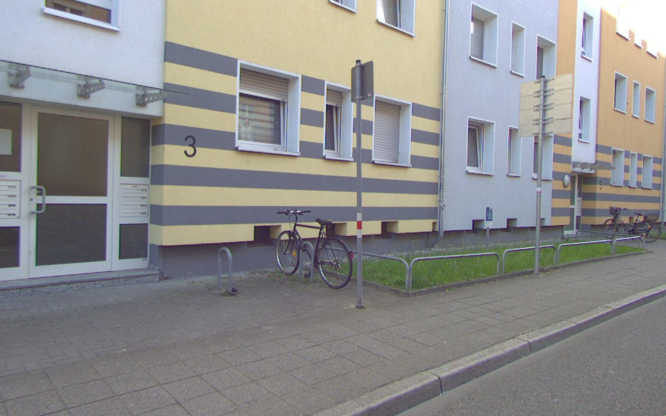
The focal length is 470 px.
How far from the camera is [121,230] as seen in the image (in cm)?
638

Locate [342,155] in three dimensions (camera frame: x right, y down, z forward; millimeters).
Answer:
(180, -952, 8767)

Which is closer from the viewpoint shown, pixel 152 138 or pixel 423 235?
pixel 152 138

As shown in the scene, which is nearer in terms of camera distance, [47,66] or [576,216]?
[47,66]

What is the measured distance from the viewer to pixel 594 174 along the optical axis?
17201 millimetres

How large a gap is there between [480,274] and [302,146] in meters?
3.65

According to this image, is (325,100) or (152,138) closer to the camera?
(152,138)

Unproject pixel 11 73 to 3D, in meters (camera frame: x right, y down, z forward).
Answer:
(-3.67, -1.48, 5.11)

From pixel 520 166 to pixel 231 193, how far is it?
9499 millimetres

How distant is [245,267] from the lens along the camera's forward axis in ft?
24.9

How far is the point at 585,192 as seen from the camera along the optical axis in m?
17.3

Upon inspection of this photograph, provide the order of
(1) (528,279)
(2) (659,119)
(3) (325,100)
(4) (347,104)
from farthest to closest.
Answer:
(2) (659,119) > (4) (347,104) > (3) (325,100) > (1) (528,279)

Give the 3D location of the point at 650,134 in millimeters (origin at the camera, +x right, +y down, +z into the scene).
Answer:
(13339, -2991, 20252)

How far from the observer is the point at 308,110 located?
8.18 meters

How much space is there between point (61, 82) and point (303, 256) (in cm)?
392

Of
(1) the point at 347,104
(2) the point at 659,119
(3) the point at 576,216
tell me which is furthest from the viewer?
(2) the point at 659,119

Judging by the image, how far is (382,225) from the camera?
32.1 feet

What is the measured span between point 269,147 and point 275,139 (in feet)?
1.57

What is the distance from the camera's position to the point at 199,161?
22.2 feet

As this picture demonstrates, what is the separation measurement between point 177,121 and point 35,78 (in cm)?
179

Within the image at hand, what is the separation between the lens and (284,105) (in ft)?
27.4

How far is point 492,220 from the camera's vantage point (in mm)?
11657

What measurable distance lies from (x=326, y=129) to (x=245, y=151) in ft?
8.28
